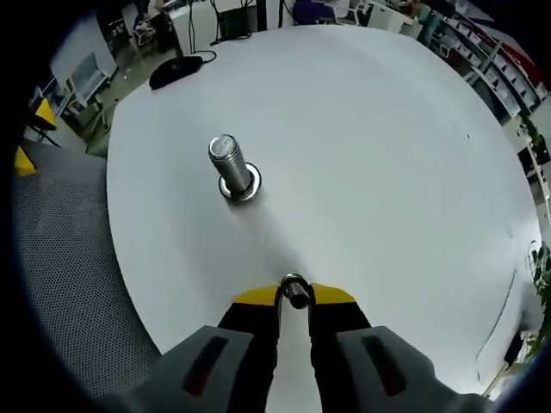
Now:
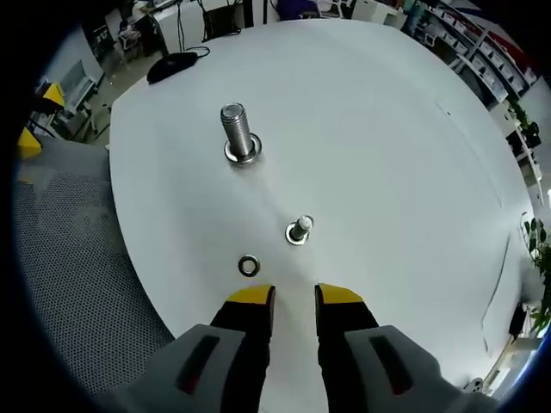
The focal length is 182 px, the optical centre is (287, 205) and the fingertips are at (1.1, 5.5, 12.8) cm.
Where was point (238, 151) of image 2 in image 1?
[234, 188]
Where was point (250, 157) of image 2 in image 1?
[248, 194]
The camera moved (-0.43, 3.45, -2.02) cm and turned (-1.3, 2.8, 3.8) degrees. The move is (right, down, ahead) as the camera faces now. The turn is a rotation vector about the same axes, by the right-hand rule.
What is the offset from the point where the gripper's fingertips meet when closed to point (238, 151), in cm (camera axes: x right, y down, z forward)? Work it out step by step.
Same point in image 1: (234, 188)
Lens distortion: small
With the camera's turn undone = (234, 188) rotated by (1.3, -2.8, -3.8) degrees = (223, 187)
Disparity in y = 187 - 151 = 36 px
Pixels from centre = 187 - 205 = -18 px
Depth = (focal length * move down - pixels from centre * move ahead) / disparity = (182 * 3.45 - (-18) * (-2.02)) / 36 = (627.9 - 36.36) / 36 = 591.54 / 36 = 16.4 cm
Right of the camera: about -4.6 cm
Down from the camera: about -5.1 cm
From the fingertips = (right, down, depth) - fingertips = (-4.6, -5.1, 16.4) - (1.1, 5.5, 12.8) = (-5.7, -10.6, 3.6) cm
Between the fingers? no
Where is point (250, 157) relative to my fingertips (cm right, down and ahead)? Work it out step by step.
Same point in image 1: (248, 194)
Lens distortion: small
With the camera's turn undone = (248, 194) rotated by (1.3, -2.8, -3.8) degrees = (238, 193)
Disparity in y = 193 - 157 = 36 px
Pixels from centre = 193 - 205 = -12 px
Depth = (focal length * move down - pixels from centre * move ahead) / disparity = (182 * 3.45 - (-12) * (-2.02)) / 36 = (627.9 - 24.24) / 36 = 603.66 / 36 = 16.8 cm
Right of the camera: about -3.5 cm
Down from the camera: about -4.6 cm
From the fingertips = (right, down, depth) - fingertips = (-3.5, -4.6, 16.8) - (1.1, 5.5, 12.8) = (-4.6, -10.1, 4.0) cm
Between the fingers? no
